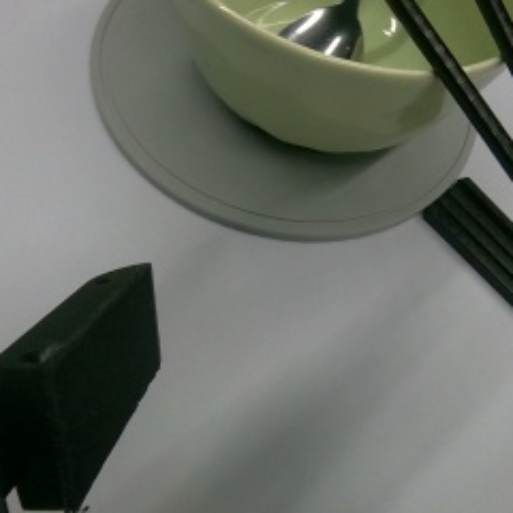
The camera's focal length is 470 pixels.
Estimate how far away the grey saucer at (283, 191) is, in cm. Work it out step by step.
Real size ~ 13.6 cm
Edge pixels: (92, 72), (431, 201)
Apparent size = sqrt((431 - 92)**2 + (201 - 72)**2) = 363 px
Depth = focal length * real size / apparent size = 470 * 13.6 / 363 = 17.6 cm
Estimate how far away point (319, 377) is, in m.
0.15
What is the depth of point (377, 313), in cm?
15.8
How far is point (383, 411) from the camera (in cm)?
14.5
